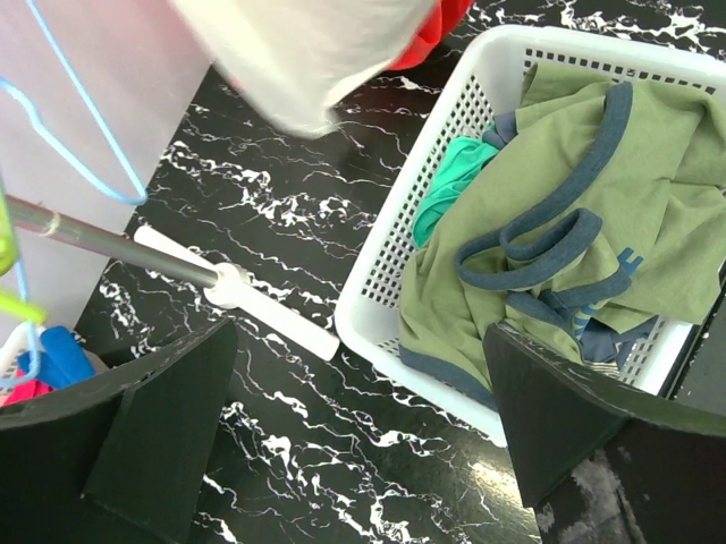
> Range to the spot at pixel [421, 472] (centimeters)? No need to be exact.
About 47 centimeters
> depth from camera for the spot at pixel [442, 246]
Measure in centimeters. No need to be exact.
About 39 centimeters
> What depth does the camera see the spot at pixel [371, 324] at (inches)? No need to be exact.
About 17 inches
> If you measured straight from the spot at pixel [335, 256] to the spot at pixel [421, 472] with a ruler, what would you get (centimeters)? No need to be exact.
About 27 centimeters
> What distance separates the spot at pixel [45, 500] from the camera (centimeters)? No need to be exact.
About 6 centimeters
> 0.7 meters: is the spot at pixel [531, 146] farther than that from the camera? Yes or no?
No
